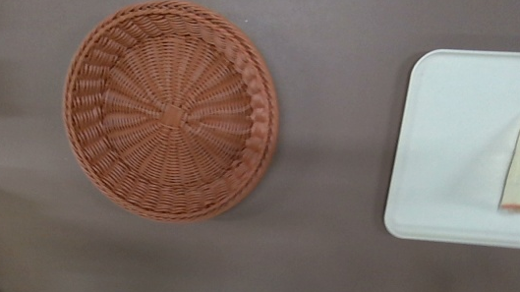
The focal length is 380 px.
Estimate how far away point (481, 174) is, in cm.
53.4
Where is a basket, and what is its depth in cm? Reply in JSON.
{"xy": [171, 105], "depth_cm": 53.8}
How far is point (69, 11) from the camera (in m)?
0.53
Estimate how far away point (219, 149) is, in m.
0.55
